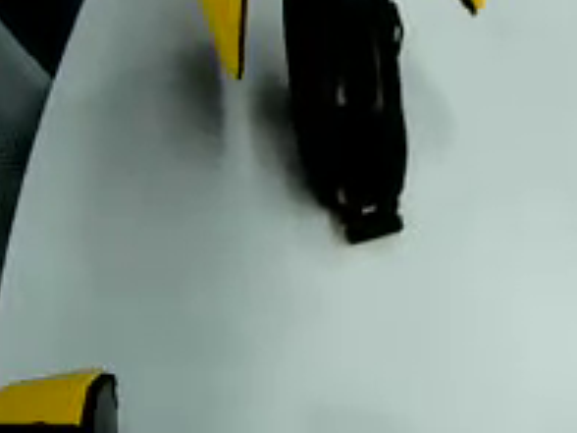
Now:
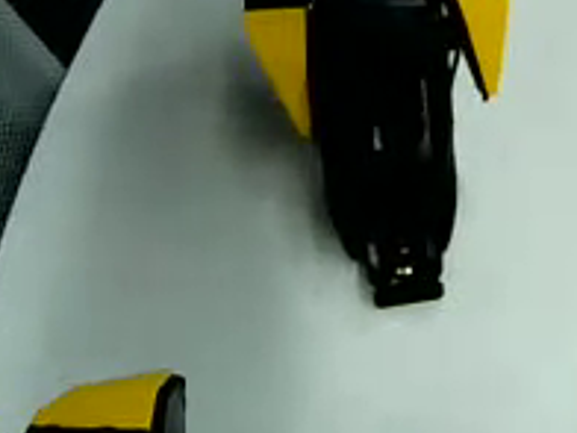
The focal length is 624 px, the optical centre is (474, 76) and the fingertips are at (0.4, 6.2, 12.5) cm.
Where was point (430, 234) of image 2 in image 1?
[390, 178]
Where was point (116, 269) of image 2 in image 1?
[113, 256]
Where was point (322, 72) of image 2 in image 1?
[298, 44]
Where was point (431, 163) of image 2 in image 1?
[385, 117]
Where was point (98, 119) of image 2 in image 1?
[88, 117]
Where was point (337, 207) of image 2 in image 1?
[311, 162]
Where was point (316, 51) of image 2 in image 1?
[289, 26]
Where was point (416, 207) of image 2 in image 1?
[375, 156]
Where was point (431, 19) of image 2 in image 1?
out of view
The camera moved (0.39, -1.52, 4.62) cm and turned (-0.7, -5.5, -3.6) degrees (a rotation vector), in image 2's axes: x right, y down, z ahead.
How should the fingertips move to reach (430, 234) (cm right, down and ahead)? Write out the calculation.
In image 1: (390, 178)
Lens distortion: small
Corrected for the turn = (390, 178) rotated by (0.7, 5.5, 3.6) degrees = (445, 166)
Parallax in y = 166 - 234 = -68 px
Pixels from centre = 166 - 76 = 90 px
Depth = (focal length · move down - pixels from centre · move ahead) / parallax = (624 · (-1.52) - 90 · 4.62) / (-68) = (-948.48 - 415.8) / (-68) = -1364.28 / (-68) = 20.1 cm
Right of the camera = (x - centre x) · depth / focal length = (430 - 474) · 20.1 / 624 = -1.4 cm
Down from the camera = (y - centre y) · depth / focal length = (234 - 76) · 20.1 / 624 = 5.1 cm
From the fingertips = (right, down, depth) - fingertips = (-1.4, 5.1, 20.1) - (0.4, 6.2, 12.5) = (-1.8, -1.1, 7.6) cm
If I closed now, would that point be between the fingertips? no
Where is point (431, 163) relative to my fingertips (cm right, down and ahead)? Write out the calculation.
In image 1: (385, 117)
Lens distortion: small
Corrected for the turn = (385, 117) rotated by (0.7, 5.5, 3.6) degrees = (443, 105)
Parallax in y = 105 - 163 = -58 px
Pixels from centre = 105 - 76 = 29 px
Depth = (focal length · move down - pixels from centre · move ahead) / parallax = (624 · (-1.52) - 29 · 4.62) / (-58) = (-948.48 - 133.98) / (-58) = -1082.46 / (-58) = 18.7 cm
Right of the camera = (x - centre x) · depth / focal length = (431 - 474) · 18.7 / 624 = -1.3 cm
Down from the camera = (y - centre y) · depth / focal length = (163 - 76) · 18.7 / 624 = 2.6 cm
From the fingertips = (right, down, depth) - fingertips = (-1.3, 2.6, 18.7) - (0.4, 6.2, 12.5) = (-1.7, -3.6, 6.2) cm
If I closed now, would that point be between the fingertips? no
